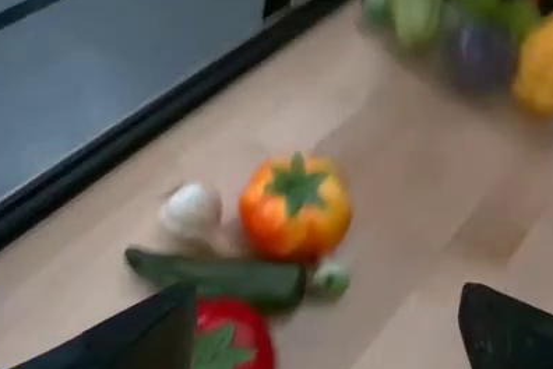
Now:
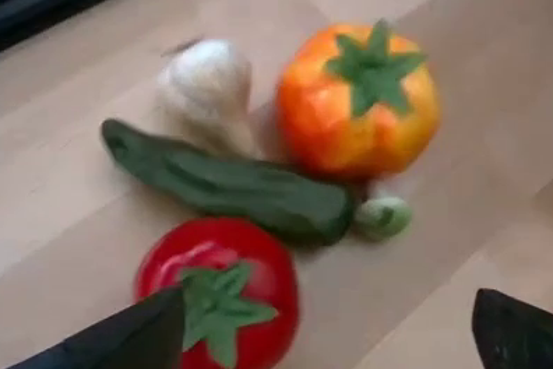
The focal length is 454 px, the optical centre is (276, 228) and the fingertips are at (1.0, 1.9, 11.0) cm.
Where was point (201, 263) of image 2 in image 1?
[201, 330]
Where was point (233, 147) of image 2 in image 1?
[215, 252]
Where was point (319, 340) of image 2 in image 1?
out of view
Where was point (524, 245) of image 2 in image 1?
[444, 284]
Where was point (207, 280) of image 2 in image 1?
[206, 340]
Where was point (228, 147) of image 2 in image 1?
[211, 252]
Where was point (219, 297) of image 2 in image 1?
[217, 350]
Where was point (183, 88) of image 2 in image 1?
[176, 218]
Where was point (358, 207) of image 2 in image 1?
[309, 277]
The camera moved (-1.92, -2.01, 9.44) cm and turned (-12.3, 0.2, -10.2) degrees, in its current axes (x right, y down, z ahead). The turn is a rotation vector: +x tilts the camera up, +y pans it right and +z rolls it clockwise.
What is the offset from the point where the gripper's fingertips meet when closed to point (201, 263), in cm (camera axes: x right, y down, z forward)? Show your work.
In image 1: (201, 330)
Lens distortion: small
Without the rotation = (201, 330) rotated by (12.3, -0.2, 10.2) degrees = (193, 217)
Disparity in y = 217 - 263 = -46 px
Pixels from centre = 217 - 228 = -11 px
Depth = (focal length * move down - pixels from centre * move ahead) / disparity = (454 * (-2.01) - (-11) * 9.44) / (-46) = (-912.54 - (-103.84)) / (-46) = -808.7 / (-46) = 17.6 cm
Right of the camera = (x - centre x) * depth / focal length = (201 - 276) * 17.6 / 454 = -2.9 cm
Down from the camera = (y - centre y) * depth / focal length = (263 - 228) * 17.6 / 454 = 1.4 cm
Offset = (right, down, depth) - fingertips = (-2.9, 1.4, 17.6) - (1.0, 1.9, 11.0) = (-3.9, -0.5, 6.6) cm
Between the fingers? no
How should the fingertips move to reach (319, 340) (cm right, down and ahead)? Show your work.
In image 1: out of view, so can't triangulate
Estimated depth: about 23.2 cm
Right of the camera = (x - centre x) * depth / focal length = (319 - 276) * 23.2 / 454 = 2.2 cm
Down from the camera = (y - centre y) * depth / focal length = (340 - 228) * 23.2 / 454 = 5.7 cm
Offset = (right, down, depth) - fingertips = (2.2, 5.7, 23.2) - (1.0, 1.9, 11.0) = (1.2, 3.8, 12.2) cm
Between the fingers? no
